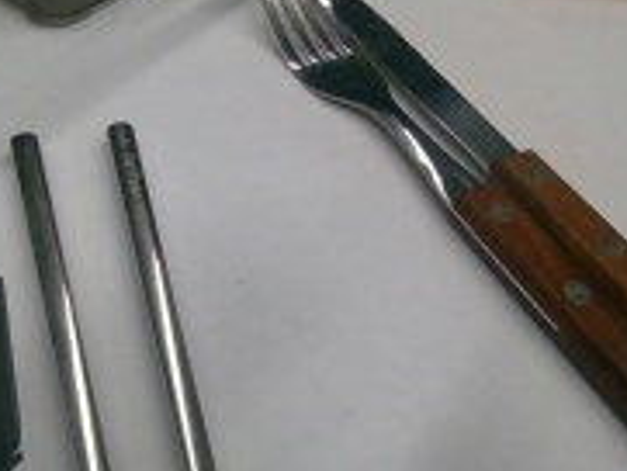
(1) Tell me the distance between the camera and the steel chopsticks located at (181,382). A rough figure will do. Don't use digits.
Solution: fifteen centimetres
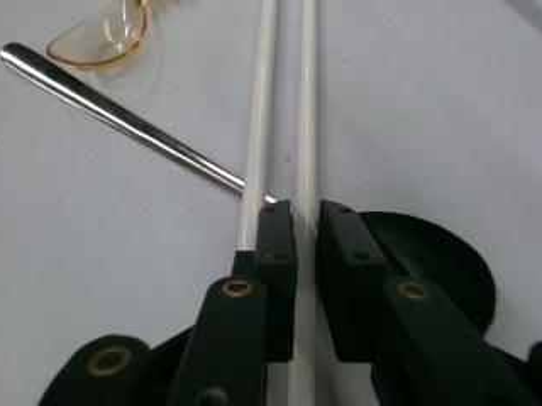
(2) Tell me the distance between the camera and the thin metal rod located at (119,119). A rough figure will do. Don't use digits.
Solution: thirteen centimetres
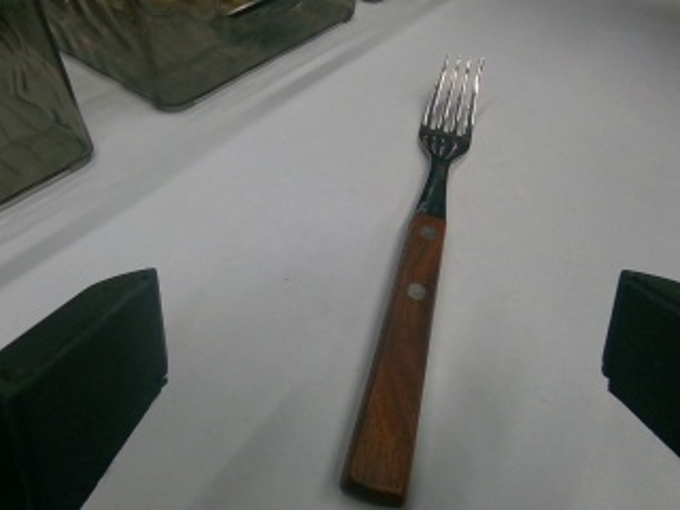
(3) Tell me the distance between the camera and the surface at (555,211). A rough figure will do. Don't use digits.
Solution: nineteen centimetres
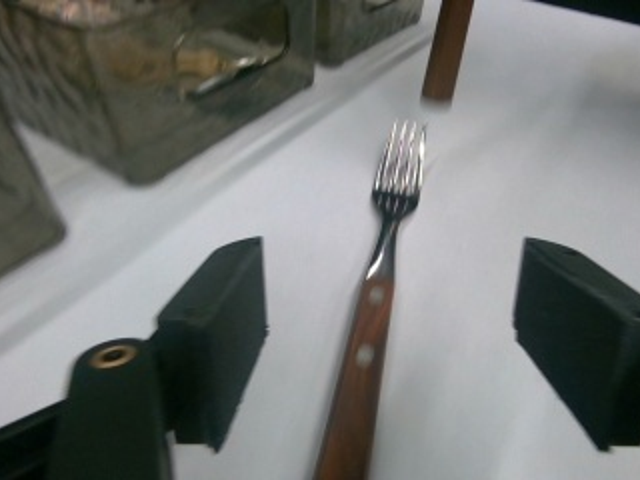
(4) Tell me the distance between the camera and the surface at (61,121). A rough figure will do. Don't use digits.
Solution: twenty-two centimetres
